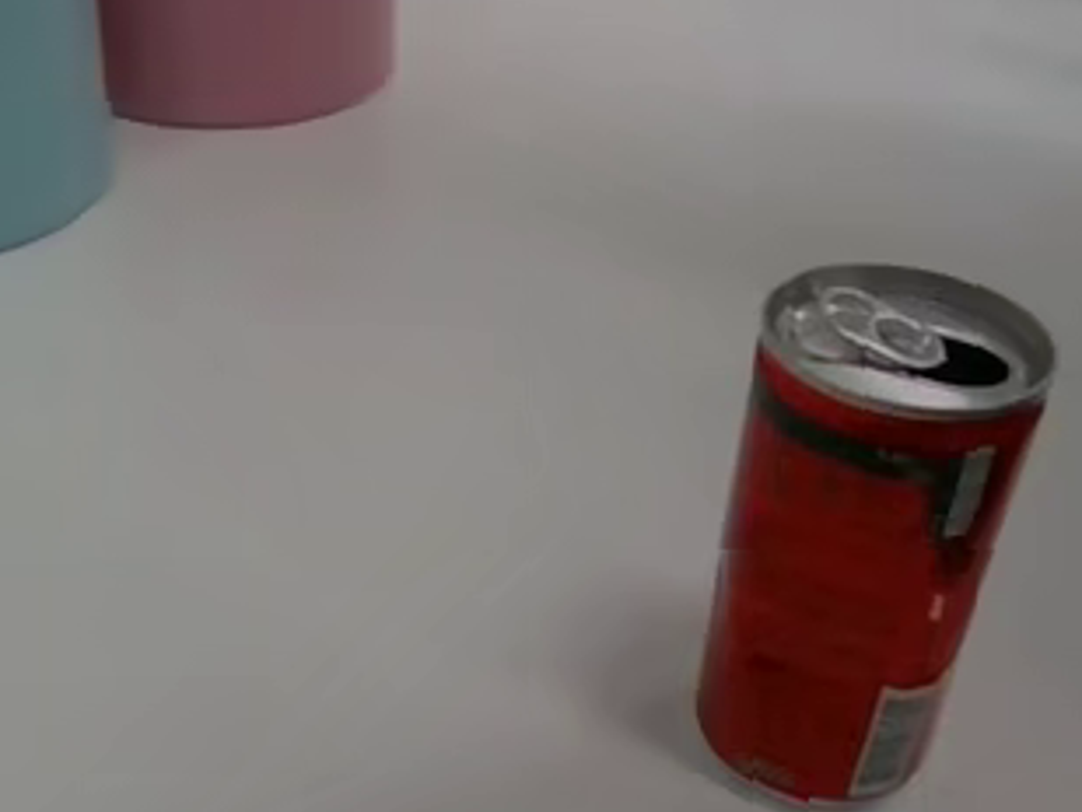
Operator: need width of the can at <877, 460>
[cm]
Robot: Approx. 4.8 centimeters
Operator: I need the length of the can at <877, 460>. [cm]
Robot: Approx. 10.9 centimeters
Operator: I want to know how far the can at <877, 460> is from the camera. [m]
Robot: Approx. 0.238 meters
